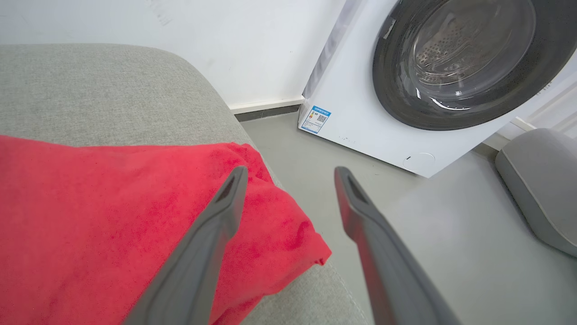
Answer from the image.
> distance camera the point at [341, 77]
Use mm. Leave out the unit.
641
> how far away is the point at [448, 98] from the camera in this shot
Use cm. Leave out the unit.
61.7
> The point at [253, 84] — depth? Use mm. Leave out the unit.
652
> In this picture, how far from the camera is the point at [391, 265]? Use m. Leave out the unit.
0.063
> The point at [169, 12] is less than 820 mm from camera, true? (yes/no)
Yes.
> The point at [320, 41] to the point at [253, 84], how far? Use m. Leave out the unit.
0.246
